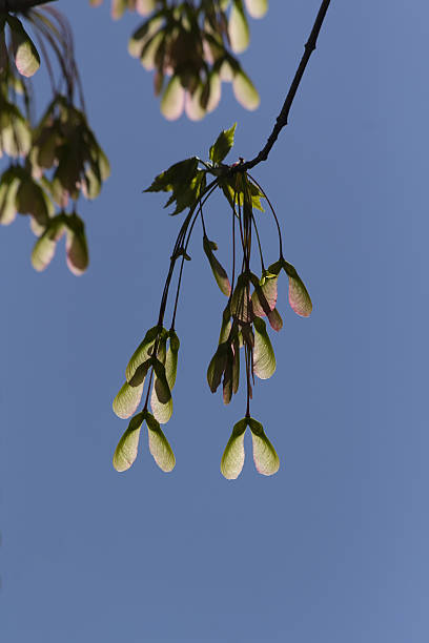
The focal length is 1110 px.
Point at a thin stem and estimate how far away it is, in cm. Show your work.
Location: (272, 211)
Endpoints: (249, 174), (282, 255)
Size in pixels = √((282 − 249)² + (255 − 174)²) = 87 px
Actual size ≈ 3.0 cm
Depth = focal length × actual size / size in pixels = 1110 × 3.0 / 87 = 38.3 cm
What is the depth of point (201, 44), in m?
0.284
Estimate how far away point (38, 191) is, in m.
0.284
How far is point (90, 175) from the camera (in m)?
0.284
